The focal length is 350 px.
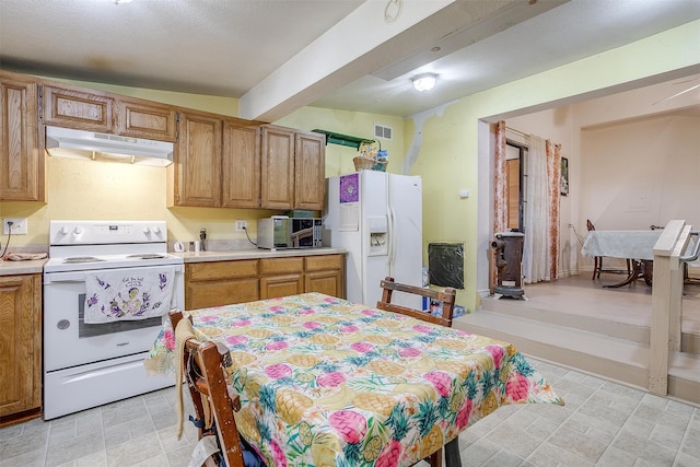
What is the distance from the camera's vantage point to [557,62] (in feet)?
10.4

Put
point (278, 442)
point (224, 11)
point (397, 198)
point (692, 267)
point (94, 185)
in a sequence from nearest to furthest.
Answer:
1. point (278, 442)
2. point (224, 11)
3. point (94, 185)
4. point (397, 198)
5. point (692, 267)

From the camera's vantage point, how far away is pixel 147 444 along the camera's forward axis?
6.14 ft

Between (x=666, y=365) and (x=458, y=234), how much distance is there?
222cm

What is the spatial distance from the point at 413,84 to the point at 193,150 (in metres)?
2.23

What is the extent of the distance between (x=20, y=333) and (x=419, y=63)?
11.2 feet

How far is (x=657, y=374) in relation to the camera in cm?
237

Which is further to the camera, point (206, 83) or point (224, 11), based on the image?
point (206, 83)

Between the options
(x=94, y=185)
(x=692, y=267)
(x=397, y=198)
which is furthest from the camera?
(x=692, y=267)

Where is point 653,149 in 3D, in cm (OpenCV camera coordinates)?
(522, -145, 595)

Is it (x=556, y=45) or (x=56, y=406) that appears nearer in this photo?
(x=56, y=406)

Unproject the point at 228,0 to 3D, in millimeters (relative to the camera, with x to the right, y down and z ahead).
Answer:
(-700, -1336, 1981)

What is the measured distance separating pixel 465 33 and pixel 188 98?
97.0 inches

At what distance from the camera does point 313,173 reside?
3.74 metres

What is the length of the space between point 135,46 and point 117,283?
63.7 inches

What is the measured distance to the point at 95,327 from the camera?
2244mm

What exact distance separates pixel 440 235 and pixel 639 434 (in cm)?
275

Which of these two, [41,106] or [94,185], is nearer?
[41,106]

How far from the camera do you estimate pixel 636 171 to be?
20.1 ft

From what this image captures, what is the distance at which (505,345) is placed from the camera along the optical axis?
1110 millimetres

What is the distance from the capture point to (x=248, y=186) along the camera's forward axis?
3.28 m

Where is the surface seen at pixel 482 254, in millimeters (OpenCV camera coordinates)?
(1584, 248, 4117)

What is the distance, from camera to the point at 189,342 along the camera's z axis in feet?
2.49
